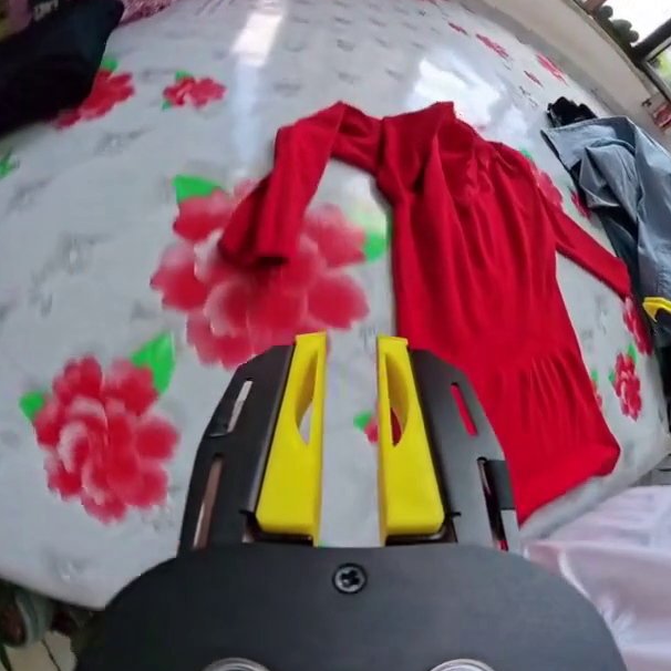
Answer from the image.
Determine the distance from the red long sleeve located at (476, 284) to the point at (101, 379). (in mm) 406 mm
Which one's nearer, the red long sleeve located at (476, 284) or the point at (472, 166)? the red long sleeve located at (476, 284)
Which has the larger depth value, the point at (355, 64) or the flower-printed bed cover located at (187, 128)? the point at (355, 64)
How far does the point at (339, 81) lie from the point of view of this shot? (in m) 0.400 m
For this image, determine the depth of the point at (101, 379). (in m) 0.222 m
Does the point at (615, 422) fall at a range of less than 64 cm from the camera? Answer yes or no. yes
